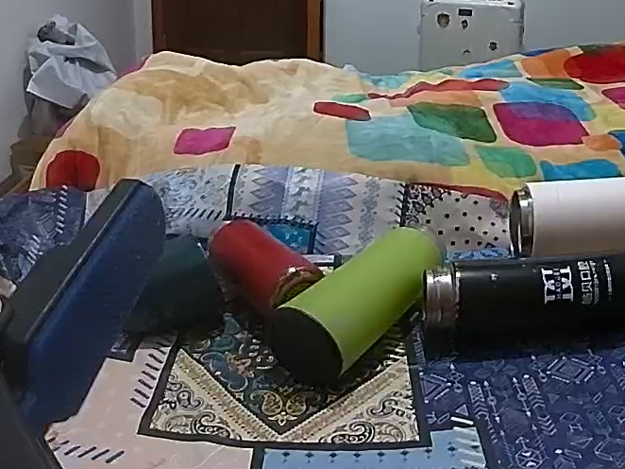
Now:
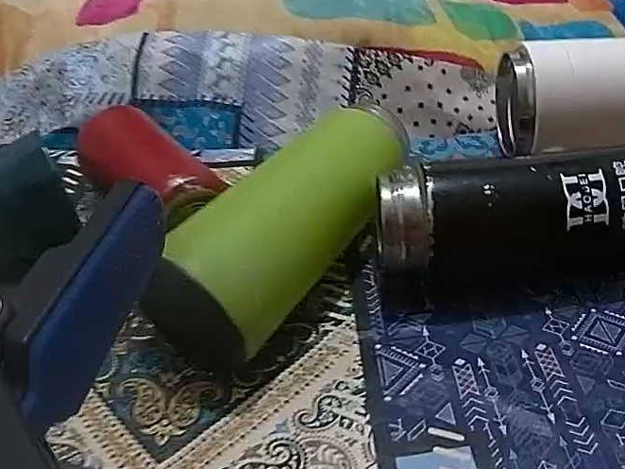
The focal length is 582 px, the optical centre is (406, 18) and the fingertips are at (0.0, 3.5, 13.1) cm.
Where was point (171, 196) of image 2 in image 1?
[290, 278]
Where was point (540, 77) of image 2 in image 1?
[538, 209]
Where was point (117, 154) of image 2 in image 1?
[239, 252]
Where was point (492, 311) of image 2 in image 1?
[496, 356]
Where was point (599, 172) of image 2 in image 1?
[568, 267]
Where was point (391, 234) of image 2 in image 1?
[431, 305]
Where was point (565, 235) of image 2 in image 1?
[544, 307]
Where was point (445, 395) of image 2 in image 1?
[462, 400]
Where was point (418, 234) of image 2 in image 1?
[449, 305]
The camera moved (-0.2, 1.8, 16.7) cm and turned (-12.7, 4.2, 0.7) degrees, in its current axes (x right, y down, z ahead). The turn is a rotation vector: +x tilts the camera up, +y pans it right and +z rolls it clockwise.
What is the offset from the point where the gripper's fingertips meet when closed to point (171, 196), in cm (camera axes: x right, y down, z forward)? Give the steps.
In image 1: (290, 278)
Lens distortion: too large to triangulate
Estimated depth ≈ 25.2 cm
Right of the camera ≈ -11.2 cm
Down from the camera ≈ 8.5 cm
Offset = (right, down, depth) - fingertips = (-11.2, 8.5, 25.2) - (0.0, 3.5, 13.1) = (-11.2, 5.0, 12.1) cm
Between the fingers? no
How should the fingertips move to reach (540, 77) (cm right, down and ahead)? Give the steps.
In image 1: (538, 209)
Lens distortion: too large to triangulate
Estimated depth ≈ 34.1 cm
Right of the camera ≈ 8.0 cm
Down from the camera ≈ 3.5 cm
Offset = (right, down, depth) - fingertips = (8.0, 3.5, 34.1) - (0.0, 3.5, 13.1) = (8.0, 0.0, 21.0) cm
Between the fingers? no
